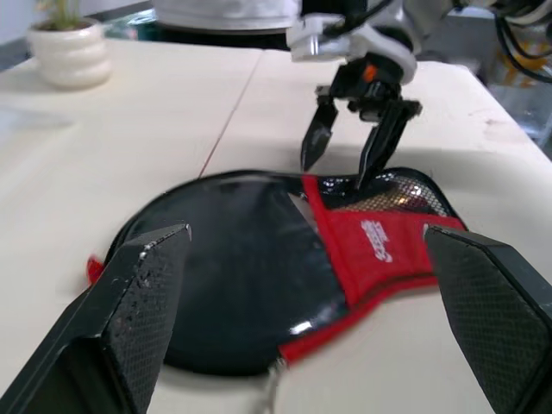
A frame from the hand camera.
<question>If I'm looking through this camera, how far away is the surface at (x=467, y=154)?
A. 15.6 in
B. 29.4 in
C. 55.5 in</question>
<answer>A.</answer>
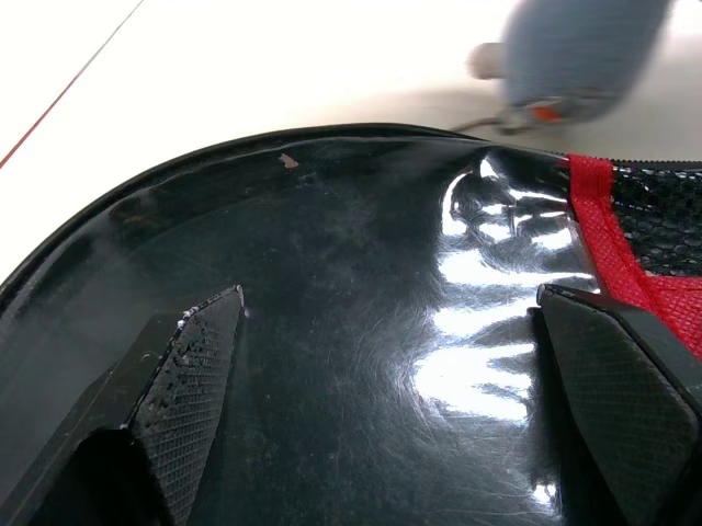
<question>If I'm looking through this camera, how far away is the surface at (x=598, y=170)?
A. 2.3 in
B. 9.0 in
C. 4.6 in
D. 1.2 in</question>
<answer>C.</answer>
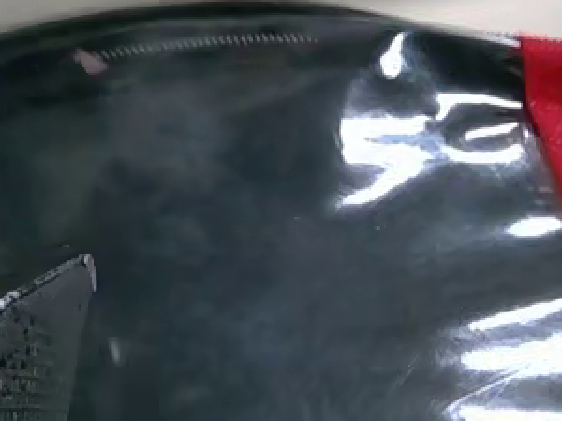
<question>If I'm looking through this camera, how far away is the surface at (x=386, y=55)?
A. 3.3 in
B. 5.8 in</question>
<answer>B.</answer>
